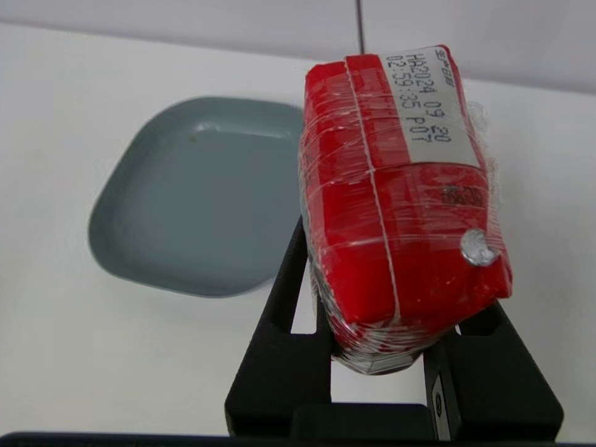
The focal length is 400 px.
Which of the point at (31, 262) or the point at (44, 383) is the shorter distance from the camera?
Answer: The point at (44, 383)
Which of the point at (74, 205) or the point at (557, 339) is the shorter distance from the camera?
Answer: The point at (557, 339)
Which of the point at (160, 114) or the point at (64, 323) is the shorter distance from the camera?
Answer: The point at (64, 323)
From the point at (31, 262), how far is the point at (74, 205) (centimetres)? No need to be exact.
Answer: 5 cm
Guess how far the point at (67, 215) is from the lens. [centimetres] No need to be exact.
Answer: 30 cm
